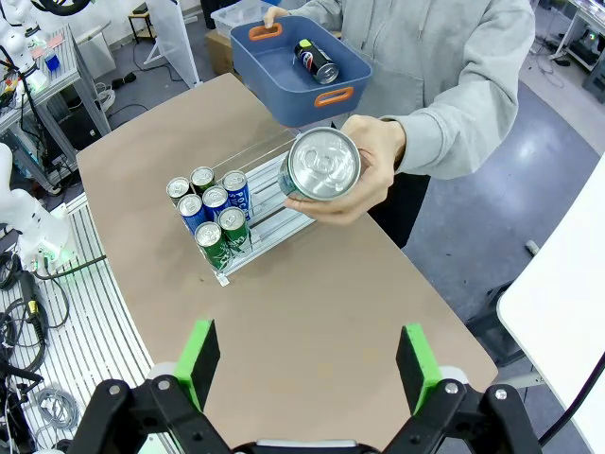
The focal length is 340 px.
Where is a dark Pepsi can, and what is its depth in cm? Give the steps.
Pixel: (215, 199)
Endpoints: (212, 186), (218, 215)
Apparent size = sqrt((218 - 212)^2 + (215 - 186)^2) = 30 px
Physical size ≈ 6.1 cm
Depth = focal length * physical size / apparent size = 340 * 6.1 / 30 = 69.1 cm
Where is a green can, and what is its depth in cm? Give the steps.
Pixel: (213, 245)
Endpoints: (203, 251), (225, 241)
Apparent size = sqrt((225 - 203)^2 + (251 - 241)^2) = 24 px
Physical size ≈ 4.7 cm
Depth = focal length * physical size / apparent size = 340 * 4.7 / 24 = 66.6 cm
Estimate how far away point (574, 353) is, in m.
0.629
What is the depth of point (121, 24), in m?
2.565
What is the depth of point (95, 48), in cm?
225.7
